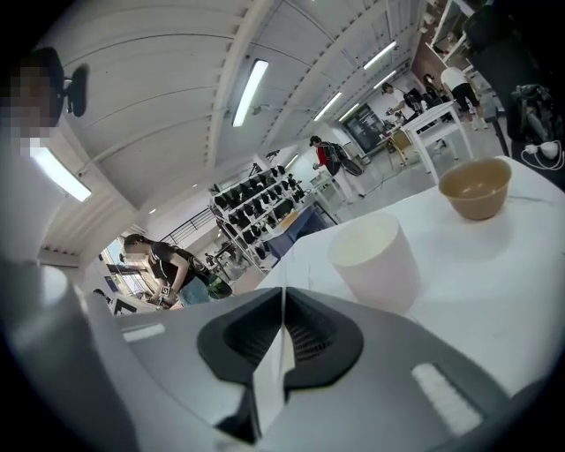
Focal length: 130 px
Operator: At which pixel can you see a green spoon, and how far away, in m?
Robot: green spoon not found
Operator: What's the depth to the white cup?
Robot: 0.10 metres
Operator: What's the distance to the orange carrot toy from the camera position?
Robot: not in the image
